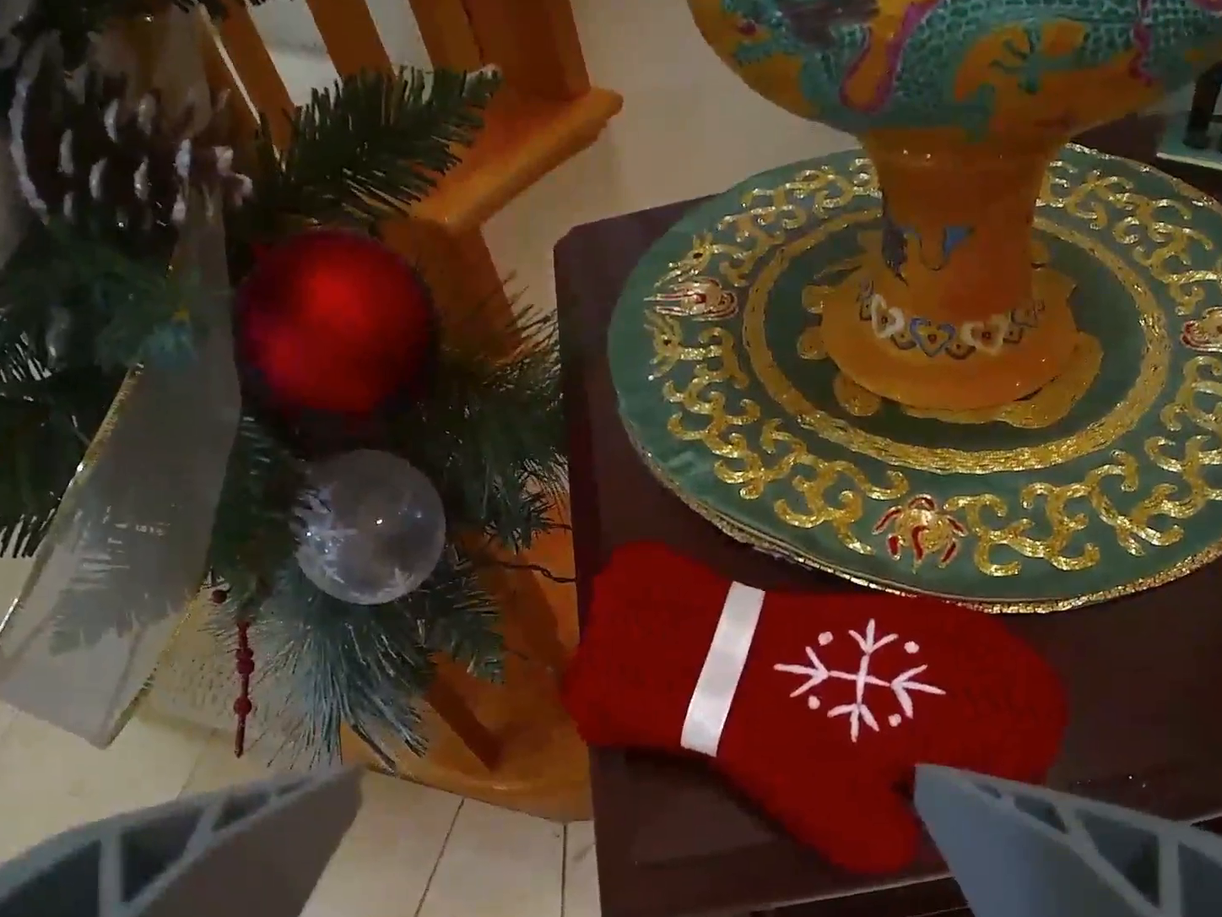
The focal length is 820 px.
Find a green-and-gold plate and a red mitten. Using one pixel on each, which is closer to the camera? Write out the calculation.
Green-and-gold plate: pixel (1187, 438), depth ≈ 24.4 cm
Red mitten: pixel (813, 695), depth ≈ 20.5 cm
Comparison: 20.5 < 24.4
Closer to the camera: red mitten
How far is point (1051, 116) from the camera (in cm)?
16.9
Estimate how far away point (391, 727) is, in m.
0.471
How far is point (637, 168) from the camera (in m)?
0.849
